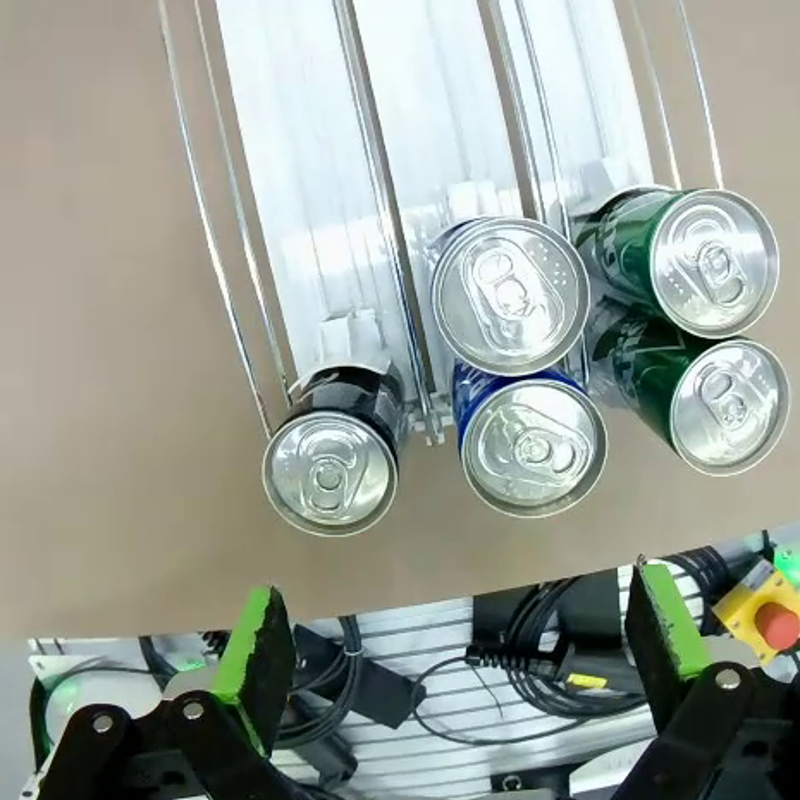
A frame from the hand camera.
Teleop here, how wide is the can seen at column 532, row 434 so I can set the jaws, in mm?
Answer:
52 millimeters
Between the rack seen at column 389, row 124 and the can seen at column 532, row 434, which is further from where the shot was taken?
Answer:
The rack
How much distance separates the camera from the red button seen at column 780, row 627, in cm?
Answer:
45.6 centimeters
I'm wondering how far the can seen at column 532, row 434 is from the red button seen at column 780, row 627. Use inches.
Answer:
16.2 inches
